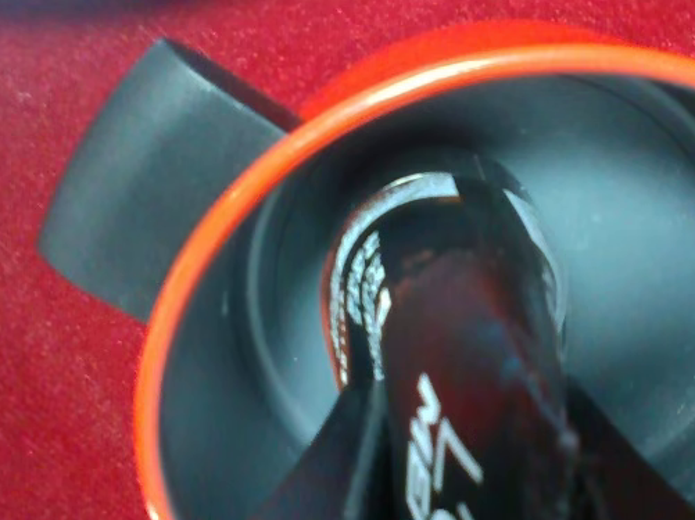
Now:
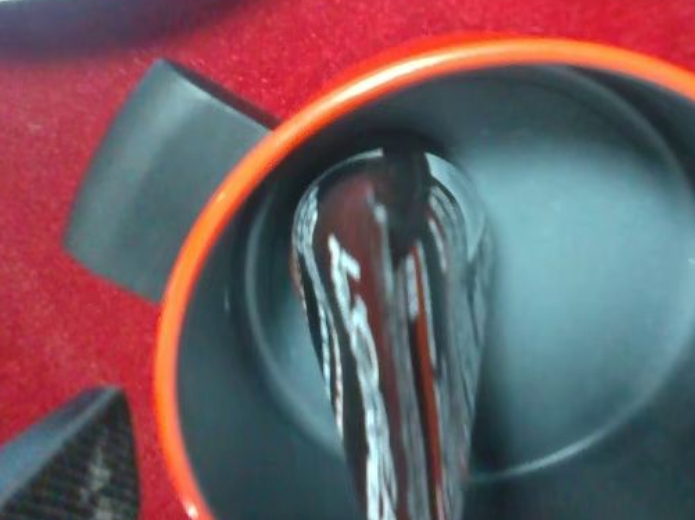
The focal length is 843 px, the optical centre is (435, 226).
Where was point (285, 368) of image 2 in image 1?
[284, 371]
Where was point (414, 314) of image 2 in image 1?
moved
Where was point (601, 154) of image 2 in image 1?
[650, 163]
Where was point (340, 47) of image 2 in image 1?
[369, 27]
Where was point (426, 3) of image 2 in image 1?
out of view
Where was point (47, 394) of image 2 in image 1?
[28, 384]
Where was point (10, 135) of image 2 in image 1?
out of view
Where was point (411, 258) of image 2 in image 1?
moved
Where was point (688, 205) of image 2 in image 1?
out of view
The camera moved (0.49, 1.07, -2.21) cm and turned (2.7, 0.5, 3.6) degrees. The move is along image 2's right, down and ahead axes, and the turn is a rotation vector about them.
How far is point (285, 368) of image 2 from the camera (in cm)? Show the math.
Match in image 1: (284, 371)
Lens distortion: small
Corrected for the turn = (284, 371) rotated by (-2.7, -0.5, -3.6) degrees = (286, 422)
Disparity in y = 422 - 368 = 54 px
Pixels from centre = 422 - 226 = 196 px
Depth = (focal length * move down - pixels from centre * move ahead) / disparity = (843 * 1.07 - 196 * (-2.21)) / 54 = (902.01 - (-433.16)) / 54 = 1335.17 / 54 = 24.7 cm
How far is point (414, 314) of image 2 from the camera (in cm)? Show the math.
Match in image 1: it moved, so can't triangulate
Estimated depth ~ 11.6 cm
